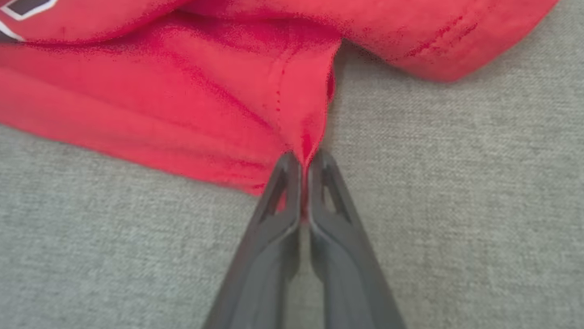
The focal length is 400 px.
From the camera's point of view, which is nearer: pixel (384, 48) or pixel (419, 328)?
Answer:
pixel (419, 328)
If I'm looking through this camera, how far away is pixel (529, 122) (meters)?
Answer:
0.105 meters
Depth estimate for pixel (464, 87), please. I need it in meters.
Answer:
0.112 meters
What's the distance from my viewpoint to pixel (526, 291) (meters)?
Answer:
0.086 meters
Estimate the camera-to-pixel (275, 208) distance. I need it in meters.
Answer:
0.086 meters
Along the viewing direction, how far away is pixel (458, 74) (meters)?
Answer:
0.113 meters
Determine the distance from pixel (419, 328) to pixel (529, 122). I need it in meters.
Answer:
0.063 meters
